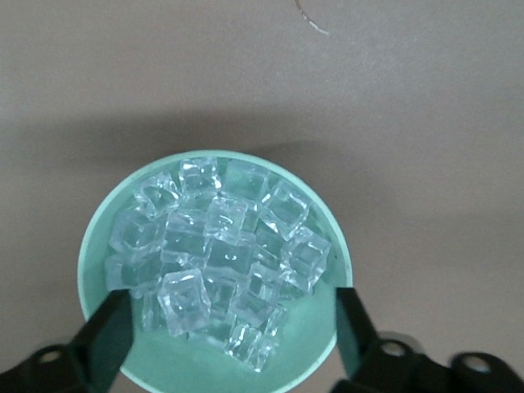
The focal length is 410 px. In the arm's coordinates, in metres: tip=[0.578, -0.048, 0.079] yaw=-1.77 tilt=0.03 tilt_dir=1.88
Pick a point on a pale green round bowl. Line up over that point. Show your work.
Pale green round bowl: pixel (179, 371)
Going straight down, the gripper lands at: (241, 254)
Offset right in the image ≈ -0.034 m
Offset up in the image ≈ -0.063 m
Image right, in the arm's axes = (cos(yaw), sin(yaw)) = (cos(-1.77), sin(-1.77)) = (-0.198, -0.980)
Image up, in the arm's axes = (-sin(yaw), cos(yaw)) = (0.980, -0.198)
Move = offset right · image right + offset up · image up = -0.034 · (-0.198, -0.980) + (-0.063) · (0.980, -0.198) = (-0.055, 0.046) m
New position = tip + move = (0.578, -0.048) + (-0.055, 0.046) = (0.523, -0.002) m
Length of the move = √((-0.055)² + 0.046²) = 0.072 m
Lined up already (within 0.02 m)? 0.072 ≥ 0.02, so no
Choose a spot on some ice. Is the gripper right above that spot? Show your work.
Ice: pixel (181, 293)
Going straight down, the gripper lands at: (241, 254)
Offset right in the image ≈ -0.033 m
Offset up in the image ≈ -0.021 m
Image right, in the arm's axes = (cos(yaw), sin(yaw)) = (cos(-1.77), sin(-1.77)) = (-0.198, -0.980)
Image up, in the arm's axes = (-sin(yaw), cos(yaw)) = (0.980, -0.198)
Move = offset right · image right + offset up · image up = -0.033 · (-0.198, -0.980) + (-0.021) · (0.980, -0.198) = (-0.014, 0.036) m
New position = tip + move = (0.578, -0.048) + (-0.014, 0.036) = (0.564, -0.012) m
Length of the move = √((-0.014)² + 0.036²) = 0.039 m
Lined up (within 0.02 m)? 0.039 ≥ 0.02, so no
